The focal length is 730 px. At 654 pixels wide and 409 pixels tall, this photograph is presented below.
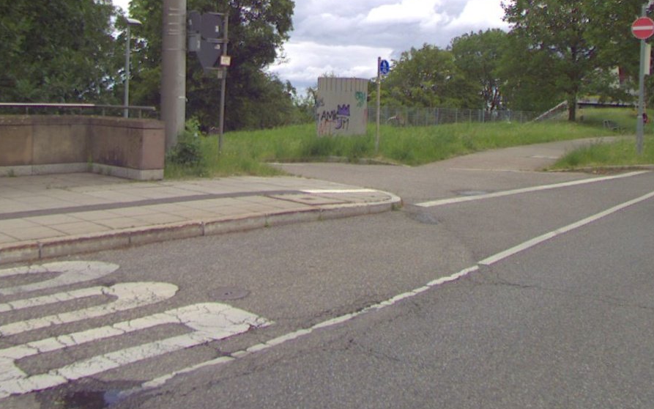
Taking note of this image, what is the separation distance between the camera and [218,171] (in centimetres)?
1283

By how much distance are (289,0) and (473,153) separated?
25.5 metres

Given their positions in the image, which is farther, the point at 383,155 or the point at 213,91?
the point at 213,91

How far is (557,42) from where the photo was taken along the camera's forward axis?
50.4 m

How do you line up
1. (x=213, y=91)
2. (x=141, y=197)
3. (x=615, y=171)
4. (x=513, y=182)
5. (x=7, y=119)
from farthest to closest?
(x=213, y=91)
(x=615, y=171)
(x=513, y=182)
(x=7, y=119)
(x=141, y=197)

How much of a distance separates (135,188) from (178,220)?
2.35 metres

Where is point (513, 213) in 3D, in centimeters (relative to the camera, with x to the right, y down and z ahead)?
(254, 9, 1070)

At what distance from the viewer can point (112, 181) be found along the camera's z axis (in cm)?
1035

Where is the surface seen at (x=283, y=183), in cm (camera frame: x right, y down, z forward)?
(-72, -33, 1173)

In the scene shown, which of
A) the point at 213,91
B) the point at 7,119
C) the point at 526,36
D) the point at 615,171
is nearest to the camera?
the point at 7,119

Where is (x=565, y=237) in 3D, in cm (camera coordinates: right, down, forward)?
(272, 33, 899)

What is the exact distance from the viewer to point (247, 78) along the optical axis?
47.6m

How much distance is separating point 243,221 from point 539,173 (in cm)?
1040

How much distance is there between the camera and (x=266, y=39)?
1716 inches

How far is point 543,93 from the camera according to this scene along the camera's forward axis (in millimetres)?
51340

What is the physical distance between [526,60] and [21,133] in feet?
141

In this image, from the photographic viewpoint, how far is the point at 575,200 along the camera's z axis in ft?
40.6

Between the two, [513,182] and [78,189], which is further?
[513,182]

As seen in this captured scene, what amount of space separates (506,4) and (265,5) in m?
16.8

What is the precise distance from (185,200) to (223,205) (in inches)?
23.2

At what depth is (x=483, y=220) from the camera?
997 cm

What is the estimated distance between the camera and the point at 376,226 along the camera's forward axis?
357 inches

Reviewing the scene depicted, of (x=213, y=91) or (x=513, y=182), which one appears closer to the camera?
(x=513, y=182)
